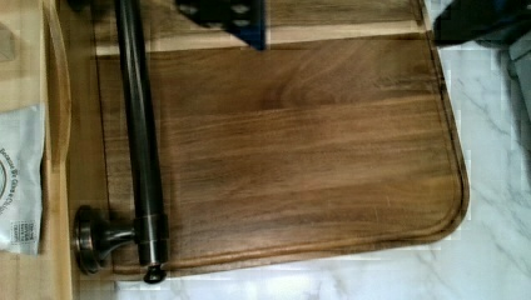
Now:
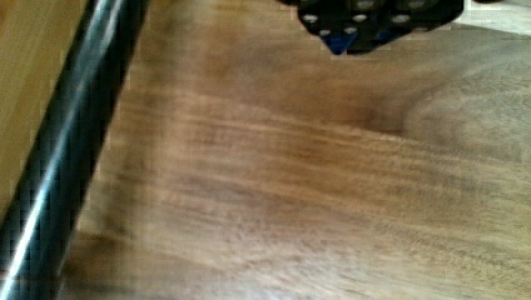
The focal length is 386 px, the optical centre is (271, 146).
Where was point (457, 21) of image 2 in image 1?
[289, 42]
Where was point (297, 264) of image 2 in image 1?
[254, 183]
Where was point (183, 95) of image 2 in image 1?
[165, 121]
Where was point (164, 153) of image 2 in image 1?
[168, 155]
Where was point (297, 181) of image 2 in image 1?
[240, 146]
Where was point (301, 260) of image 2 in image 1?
[255, 181]
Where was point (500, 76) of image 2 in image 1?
[316, 64]
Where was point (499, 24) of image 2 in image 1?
[309, 38]
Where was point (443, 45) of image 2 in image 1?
[287, 56]
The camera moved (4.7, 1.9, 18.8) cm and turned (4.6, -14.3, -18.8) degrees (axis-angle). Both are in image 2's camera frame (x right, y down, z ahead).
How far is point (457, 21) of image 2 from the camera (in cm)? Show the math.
In image 1: (289, 42)
Lens distortion: small
With the camera's turn undone = (289, 42) rotated by (-4.6, 14.3, 18.8) degrees = (415, 97)
Shift in y = 97 - 21 = 76 px
Pixels from centre = 97 - 146 = -49 px
Depth = (focal length · move down - pixels from centre · move ahead) / shift = (386 · 1.9 - (-49) · 18.8) / 76 = (733.4 - (-921.2)) / 76 = 1654.6 / 76 = 21.8 cm
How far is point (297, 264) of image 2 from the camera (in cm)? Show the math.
In image 1: (254, 183)
Lens distortion: small
With the camera's turn undone = (254, 183) rotated by (-4.6, 14.3, 18.8) degrees = (333, 223)
Shift in y = 223 - 264 = -41 px
Pixels from centre = 223 - 146 = 77 px
Depth = (focal length · move down - pixels from centre · move ahead) / shift = (386 · 1.9 - 77 · 18.8) / (-41) = (733.4 - 1447.6) / (-41) = -714.2 / (-41) = 17.4 cm
